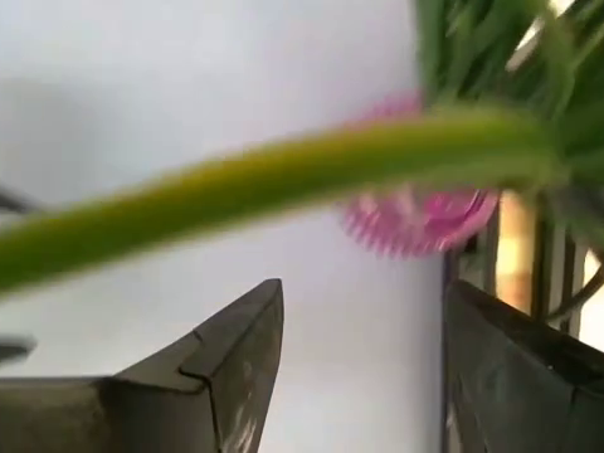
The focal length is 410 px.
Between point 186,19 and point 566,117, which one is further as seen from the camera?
point 186,19

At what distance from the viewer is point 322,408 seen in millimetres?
256

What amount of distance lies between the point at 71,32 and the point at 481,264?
0.251 metres

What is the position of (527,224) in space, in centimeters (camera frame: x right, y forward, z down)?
(12.2, 21.3, -0.1)

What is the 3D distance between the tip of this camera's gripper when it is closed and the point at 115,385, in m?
0.079

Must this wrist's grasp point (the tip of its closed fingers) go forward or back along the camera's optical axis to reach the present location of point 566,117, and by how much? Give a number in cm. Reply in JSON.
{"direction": "back", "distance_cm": 2.7}

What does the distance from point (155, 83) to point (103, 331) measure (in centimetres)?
15.0

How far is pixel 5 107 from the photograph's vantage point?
0.233m

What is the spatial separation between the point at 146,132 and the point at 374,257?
0.477ft

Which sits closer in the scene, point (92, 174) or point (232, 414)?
point (232, 414)

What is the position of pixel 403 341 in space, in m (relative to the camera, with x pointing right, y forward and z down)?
(0.062, 0.244, 0.070)

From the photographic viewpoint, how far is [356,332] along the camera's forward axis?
24.5cm

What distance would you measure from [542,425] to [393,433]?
0.219 m

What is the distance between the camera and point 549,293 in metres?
0.211

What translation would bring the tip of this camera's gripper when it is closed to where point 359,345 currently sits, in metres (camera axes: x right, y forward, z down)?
(0.018, 0.138, 0.053)

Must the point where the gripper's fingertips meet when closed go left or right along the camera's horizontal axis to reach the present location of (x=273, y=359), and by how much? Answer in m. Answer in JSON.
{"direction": "left", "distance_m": 0.024}

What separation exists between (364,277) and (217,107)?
126mm

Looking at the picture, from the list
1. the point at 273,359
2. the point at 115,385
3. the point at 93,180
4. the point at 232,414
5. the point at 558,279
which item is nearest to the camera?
the point at 115,385

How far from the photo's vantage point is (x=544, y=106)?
0.300ft

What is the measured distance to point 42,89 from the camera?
23.0cm

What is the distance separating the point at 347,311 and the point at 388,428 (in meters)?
0.084

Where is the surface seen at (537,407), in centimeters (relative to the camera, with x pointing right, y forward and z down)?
(3.9, 6.4, 3.0)

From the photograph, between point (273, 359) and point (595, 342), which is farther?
point (595, 342)

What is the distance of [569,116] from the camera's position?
8.1cm

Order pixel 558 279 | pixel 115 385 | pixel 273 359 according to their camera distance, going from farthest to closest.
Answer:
pixel 558 279 > pixel 273 359 > pixel 115 385

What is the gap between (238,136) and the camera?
0.228 m

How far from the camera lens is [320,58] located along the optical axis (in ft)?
0.711
